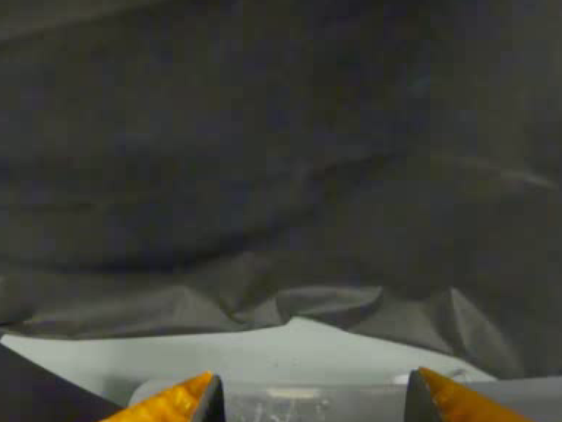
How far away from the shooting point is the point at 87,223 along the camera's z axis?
0.723 metres

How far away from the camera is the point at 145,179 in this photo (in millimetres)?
628

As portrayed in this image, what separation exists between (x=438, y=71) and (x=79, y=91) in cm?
38.5

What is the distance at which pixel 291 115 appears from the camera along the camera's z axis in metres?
0.531

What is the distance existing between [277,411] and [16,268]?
0.779 meters

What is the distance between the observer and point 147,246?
809 mm

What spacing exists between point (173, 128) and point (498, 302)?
644 millimetres

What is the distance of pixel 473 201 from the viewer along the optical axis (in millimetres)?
642

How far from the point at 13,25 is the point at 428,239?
0.668 metres

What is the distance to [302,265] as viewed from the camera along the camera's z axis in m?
0.883

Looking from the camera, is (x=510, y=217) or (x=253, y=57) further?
(x=510, y=217)

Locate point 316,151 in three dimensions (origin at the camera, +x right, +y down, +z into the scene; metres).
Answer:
(0.044, -0.084, 0.590)

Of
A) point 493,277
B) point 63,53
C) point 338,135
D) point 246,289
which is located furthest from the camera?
point 246,289

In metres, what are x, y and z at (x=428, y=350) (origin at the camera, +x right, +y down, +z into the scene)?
(0.307, 0.342, 0.946)

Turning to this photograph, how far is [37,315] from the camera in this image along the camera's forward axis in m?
1.045

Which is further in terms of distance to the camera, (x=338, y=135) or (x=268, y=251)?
(x=268, y=251)

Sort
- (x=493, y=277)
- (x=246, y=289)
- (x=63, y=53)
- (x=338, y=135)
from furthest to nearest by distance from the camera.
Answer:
(x=246, y=289), (x=493, y=277), (x=338, y=135), (x=63, y=53)

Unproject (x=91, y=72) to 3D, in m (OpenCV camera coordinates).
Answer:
(-0.198, -0.161, 0.450)

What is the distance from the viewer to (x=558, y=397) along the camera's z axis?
0.276 metres

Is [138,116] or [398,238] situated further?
[398,238]

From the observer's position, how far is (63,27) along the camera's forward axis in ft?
1.287

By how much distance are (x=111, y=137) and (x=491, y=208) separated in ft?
1.702

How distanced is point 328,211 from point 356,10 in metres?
0.391
